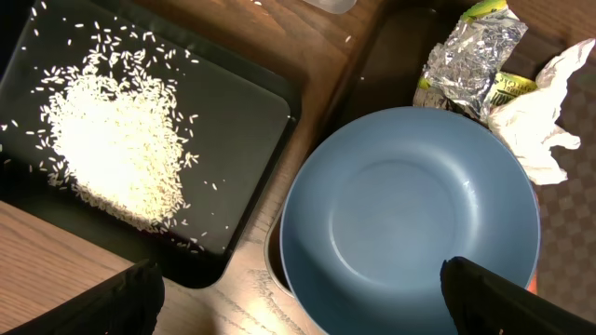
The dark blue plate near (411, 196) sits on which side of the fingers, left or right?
right
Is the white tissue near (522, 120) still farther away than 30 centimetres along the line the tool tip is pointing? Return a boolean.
false
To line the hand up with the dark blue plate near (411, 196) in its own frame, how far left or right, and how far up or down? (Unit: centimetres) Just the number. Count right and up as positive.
(10.2, -7.3)
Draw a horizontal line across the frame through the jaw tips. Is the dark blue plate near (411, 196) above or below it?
above
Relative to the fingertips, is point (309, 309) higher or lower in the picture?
lower
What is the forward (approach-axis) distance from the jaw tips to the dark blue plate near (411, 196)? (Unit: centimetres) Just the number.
16.7
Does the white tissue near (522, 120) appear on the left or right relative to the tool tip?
right
